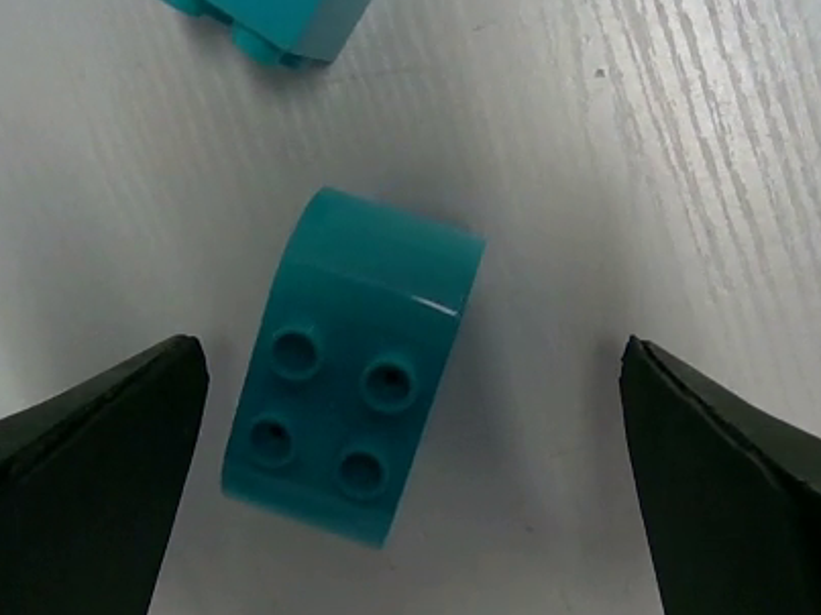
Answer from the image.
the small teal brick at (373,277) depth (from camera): 132 millimetres
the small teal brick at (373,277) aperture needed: 31 millimetres
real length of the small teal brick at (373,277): 57 millimetres
